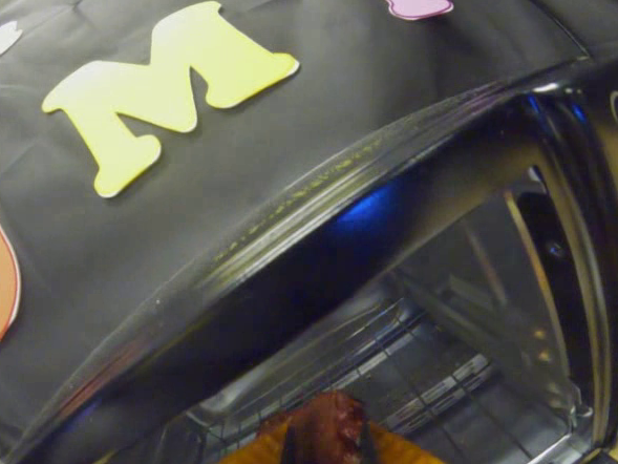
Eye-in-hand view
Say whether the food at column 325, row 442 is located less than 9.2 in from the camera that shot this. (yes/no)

yes

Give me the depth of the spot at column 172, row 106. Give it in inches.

17 in

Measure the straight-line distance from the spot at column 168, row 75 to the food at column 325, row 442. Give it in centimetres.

53 cm

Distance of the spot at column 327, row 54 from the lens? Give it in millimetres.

447 mm

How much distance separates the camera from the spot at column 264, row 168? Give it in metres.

0.44 m

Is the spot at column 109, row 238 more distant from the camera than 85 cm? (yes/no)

no

